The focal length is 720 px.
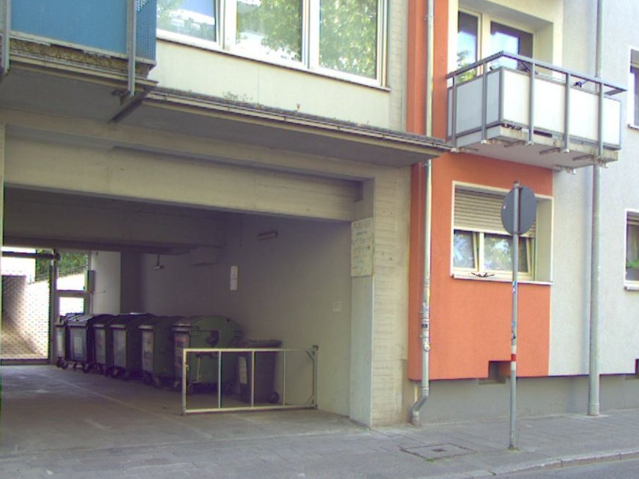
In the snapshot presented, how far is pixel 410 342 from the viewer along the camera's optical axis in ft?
33.5

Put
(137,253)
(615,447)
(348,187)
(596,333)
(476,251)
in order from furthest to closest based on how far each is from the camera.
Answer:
(137,253) > (596,333) > (476,251) > (348,187) > (615,447)

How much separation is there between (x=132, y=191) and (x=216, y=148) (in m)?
1.15

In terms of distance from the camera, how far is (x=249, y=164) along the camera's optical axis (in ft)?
32.3

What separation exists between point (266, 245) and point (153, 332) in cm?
319

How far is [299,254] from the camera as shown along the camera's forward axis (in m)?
12.0

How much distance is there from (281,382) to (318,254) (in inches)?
92.2

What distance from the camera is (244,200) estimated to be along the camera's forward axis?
31.9ft

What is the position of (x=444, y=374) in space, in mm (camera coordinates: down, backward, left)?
(1956, -10726, -1870)

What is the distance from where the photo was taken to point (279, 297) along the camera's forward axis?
12.5 m

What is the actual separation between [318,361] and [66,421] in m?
4.08

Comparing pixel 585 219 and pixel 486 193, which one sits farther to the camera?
pixel 585 219

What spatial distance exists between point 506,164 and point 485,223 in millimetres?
907

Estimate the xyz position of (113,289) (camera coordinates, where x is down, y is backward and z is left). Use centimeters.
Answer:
(130, -1910, 555)

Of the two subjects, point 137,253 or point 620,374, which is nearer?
point 620,374

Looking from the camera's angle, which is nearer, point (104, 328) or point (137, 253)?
point (104, 328)

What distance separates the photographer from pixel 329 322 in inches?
438

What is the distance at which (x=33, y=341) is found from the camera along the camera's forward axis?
27.5 metres

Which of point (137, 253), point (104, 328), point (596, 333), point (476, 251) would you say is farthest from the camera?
point (137, 253)

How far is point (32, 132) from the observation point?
27.1 ft

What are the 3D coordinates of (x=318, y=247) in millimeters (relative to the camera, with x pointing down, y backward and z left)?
(136, -11566, 26)

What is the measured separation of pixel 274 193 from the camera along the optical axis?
10.0m

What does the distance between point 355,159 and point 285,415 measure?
3.55 metres
